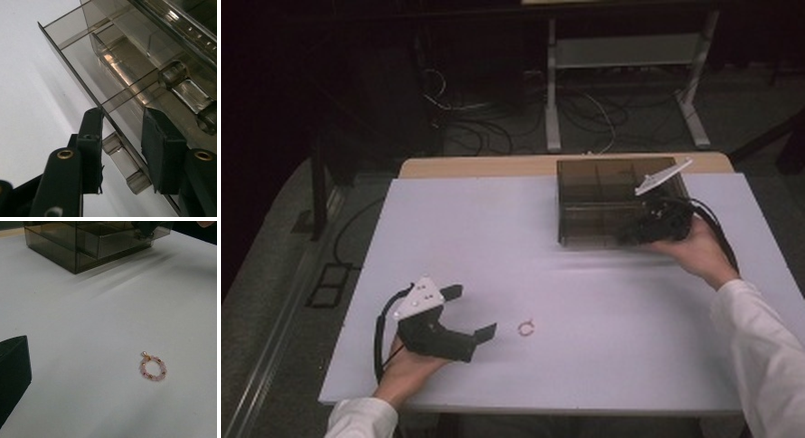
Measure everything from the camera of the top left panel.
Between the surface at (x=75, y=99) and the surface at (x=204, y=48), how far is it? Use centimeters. 13.6cm
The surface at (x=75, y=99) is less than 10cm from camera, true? no
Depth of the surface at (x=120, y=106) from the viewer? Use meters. 0.178m
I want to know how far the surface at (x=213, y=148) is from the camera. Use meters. 0.150m
